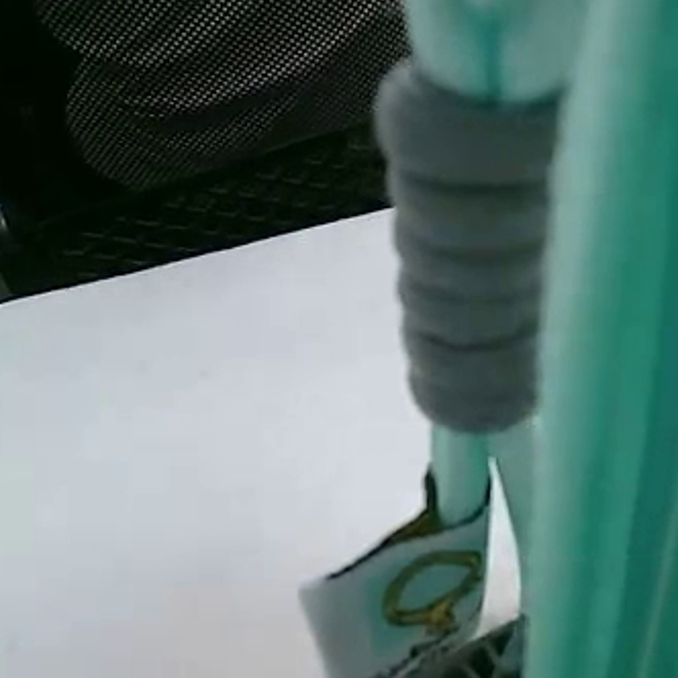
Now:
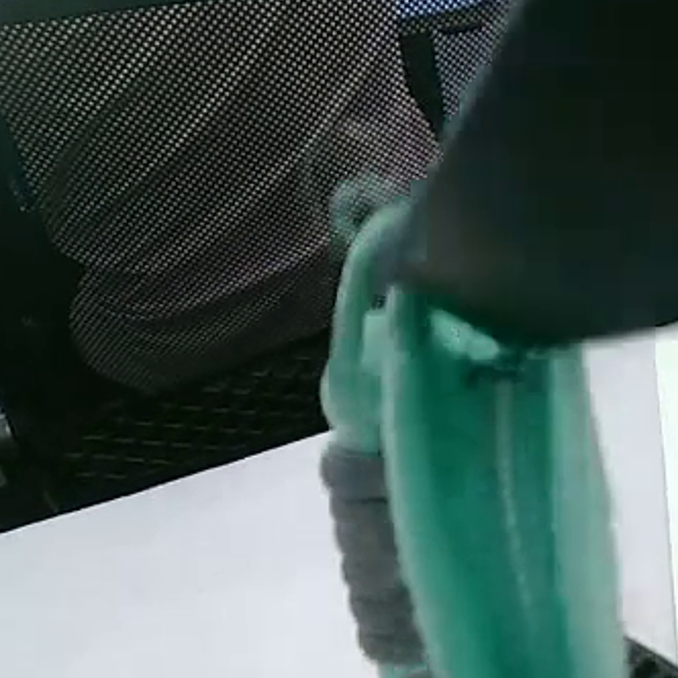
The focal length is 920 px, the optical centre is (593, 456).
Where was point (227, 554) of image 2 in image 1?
[233, 344]
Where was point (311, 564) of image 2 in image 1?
[322, 358]
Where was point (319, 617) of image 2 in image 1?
[330, 410]
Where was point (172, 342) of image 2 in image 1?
[174, 143]
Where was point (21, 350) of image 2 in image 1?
[15, 141]
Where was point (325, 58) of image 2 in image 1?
out of view
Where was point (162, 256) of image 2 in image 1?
[162, 45]
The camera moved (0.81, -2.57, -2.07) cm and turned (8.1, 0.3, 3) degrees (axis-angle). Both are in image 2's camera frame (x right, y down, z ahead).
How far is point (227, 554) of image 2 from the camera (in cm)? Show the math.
Same point in image 1: (233, 344)
Lens distortion: small
With the camera's turn undone = (233, 344) rotated by (-8.1, -0.3, -3) degrees = (228, 493)
Parallax in y = 493 - 554 = -61 px
Pixels from centre = 493 - 456 = 37 px
Depth = (focal length · move down - pixels from centre · move ahead) / parallax = (920 · (-2.57) - 37 · (-2.07)) / (-61) = (-2364.4 - (-76.59)) / (-61) = -2287.81 / (-61) = 37.5 cm
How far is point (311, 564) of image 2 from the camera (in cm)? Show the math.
Same point in image 1: (322, 358)
Lens distortion: small
With the camera's turn undone = (322, 358) rotated by (-8.1, -0.3, -3) degrees = (316, 503)
Parallax in y = 503 - 564 = -61 px
Pixels from centre = 503 - 456 = 47 px
Depth = (focal length · move down - pixels from centre · move ahead) / parallax = (920 · (-2.57) - 47 · (-2.07)) / (-61) = (-2364.4 - (-97.29)) / (-61) = -2267.11 / (-61) = 37.2 cm
